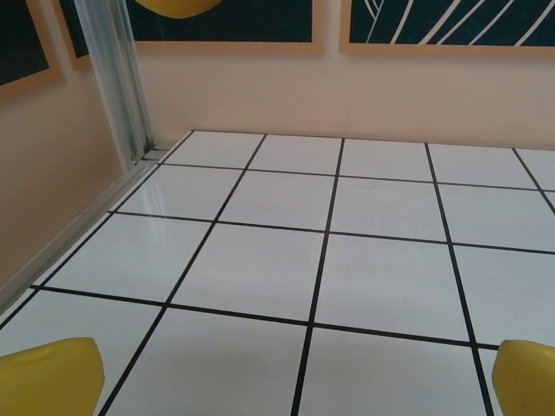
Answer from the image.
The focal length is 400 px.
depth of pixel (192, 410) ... 20.7cm
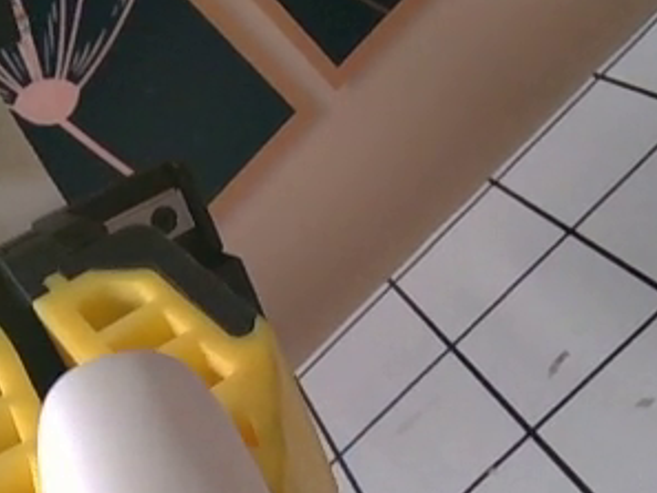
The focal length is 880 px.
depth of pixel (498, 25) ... 68.5cm
